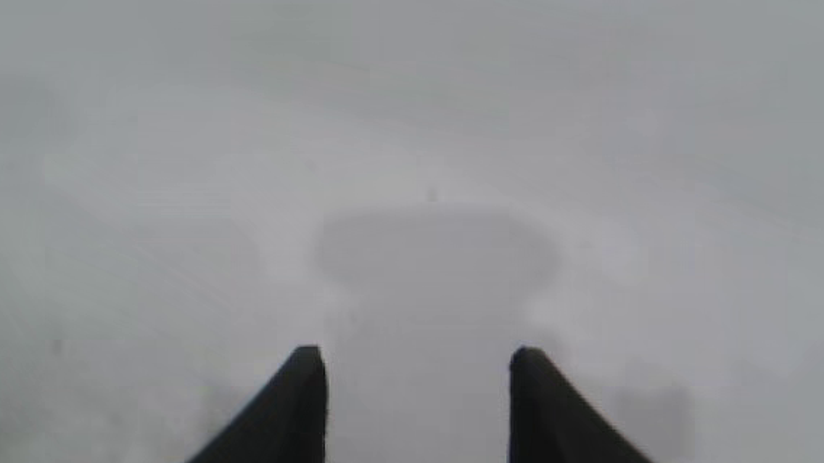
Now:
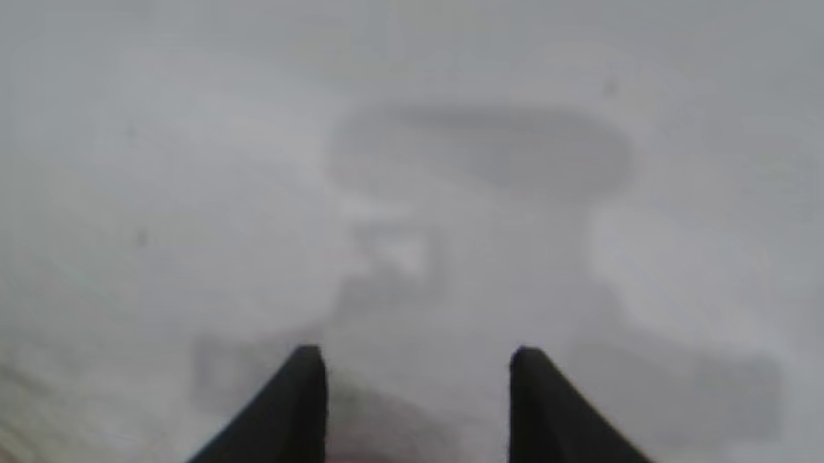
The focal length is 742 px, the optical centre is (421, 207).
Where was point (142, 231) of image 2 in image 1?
[63, 334]
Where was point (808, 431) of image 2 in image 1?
hidden
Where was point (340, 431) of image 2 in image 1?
out of view
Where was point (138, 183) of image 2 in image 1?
[59, 294]
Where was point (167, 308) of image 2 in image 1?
[85, 398]
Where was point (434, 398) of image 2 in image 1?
hidden
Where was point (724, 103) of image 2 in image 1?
[522, 197]
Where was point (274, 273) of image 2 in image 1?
[176, 360]
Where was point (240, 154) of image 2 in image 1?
[144, 264]
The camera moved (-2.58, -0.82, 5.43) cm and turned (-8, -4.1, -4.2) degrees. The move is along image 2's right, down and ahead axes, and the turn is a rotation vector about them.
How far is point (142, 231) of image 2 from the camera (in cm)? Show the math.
Same point in image 1: (63, 334)
Lens distortion: small
Corrected for the turn = (63, 334) rotated by (8, 4.1, 4.2) degrees = (126, 204)
Shift in y = 204 - 231 = -27 px
Pixels from centre = 204 - 207 = -3 px
Depth = (focal length × move down - pixels from centre × move ahead) / shift = (742 × (-0.82) - (-3) × 5.43) / (-27) = (-608.44 - (-16.29)) / (-27) = -592.15 / (-27) = 21.9 cm
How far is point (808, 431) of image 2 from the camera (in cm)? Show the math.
Same point in image 1: hidden, so can't triangulate
Depth by eye ≈ 19.1 cm
